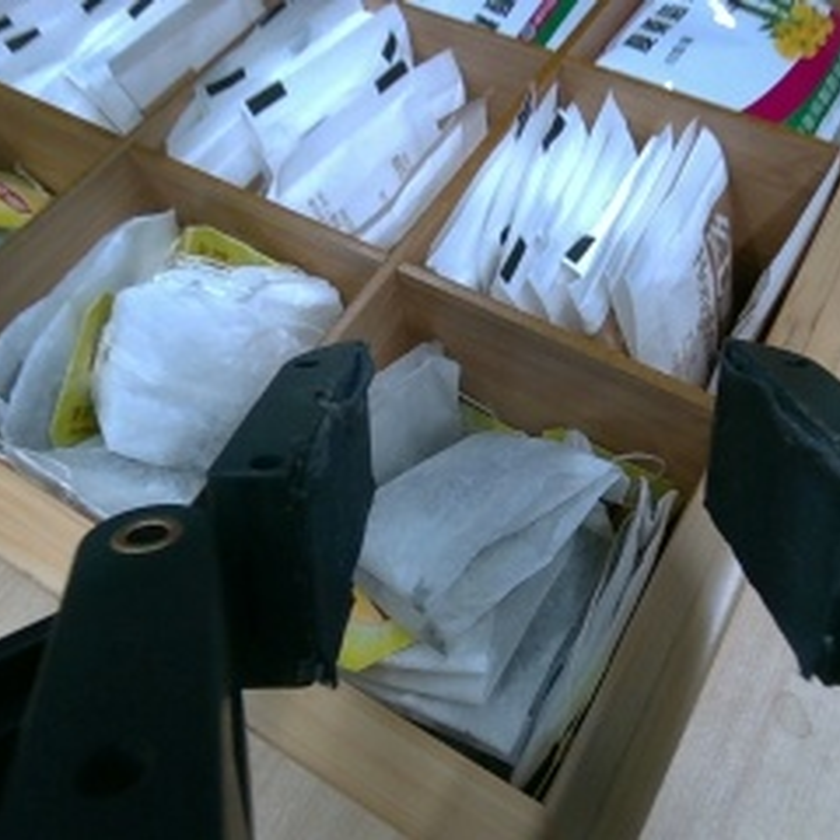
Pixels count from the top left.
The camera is 18.6 cm above the work surface.
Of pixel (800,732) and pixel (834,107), pixel (834,107) is higher.
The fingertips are 9.4 cm off the work surface.
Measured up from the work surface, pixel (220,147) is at 7.2 cm.
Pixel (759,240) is 4.7 cm above the work surface.
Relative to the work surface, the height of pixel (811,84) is 6.3 cm.
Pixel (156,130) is 7.3 cm above the work surface.
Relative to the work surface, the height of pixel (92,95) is 6.5 cm.
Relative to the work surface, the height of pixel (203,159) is 7.2 cm.
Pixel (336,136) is 7.1 cm above the work surface.
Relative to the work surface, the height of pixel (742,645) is 0.0 cm.
